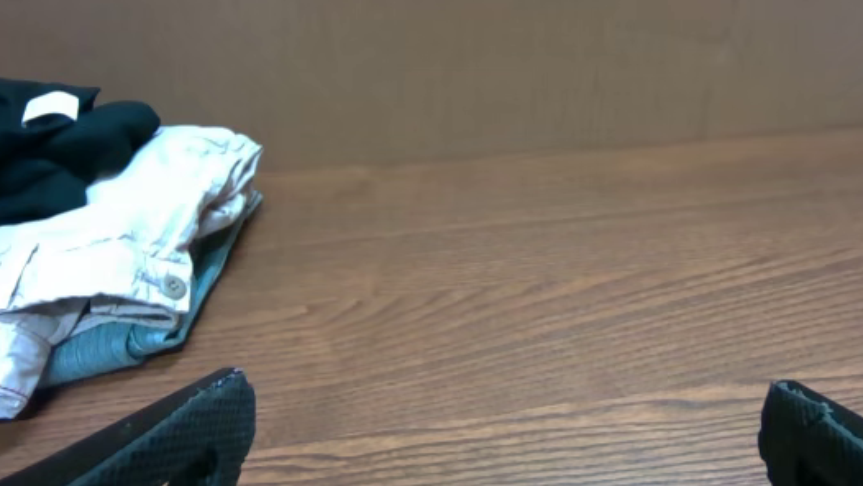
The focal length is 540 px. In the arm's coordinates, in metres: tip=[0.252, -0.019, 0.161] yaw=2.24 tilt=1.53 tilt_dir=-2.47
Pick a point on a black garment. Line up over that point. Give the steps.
Black garment: at (48, 155)
Spot straight below the gripper: below the image
Offset right in the image ~ -0.331 m
Offset up in the image ~ 0.280 m
Image right, in the arm's axes = (cos(yaw), sin(yaw)) = (cos(2.24), sin(2.24)) = (-0.620, 0.784)
Image up, in the arm's axes = (-sin(yaw), cos(yaw)) = (-0.784, -0.620)
Move = offset right * image right + offset up * image up = -0.331 * (-0.620, 0.784) + 0.280 * (-0.784, -0.620) = (-0.014, -0.433) m
Target = tip + move = (0.252, -0.019) + (-0.014, -0.433) = (0.238, -0.452) m
Length of the move = sqrt((-0.014)**2 + (-0.433)**2) = 0.433 m
Lined up already (within 0.02 m)? 0.433 >= 0.02, so no
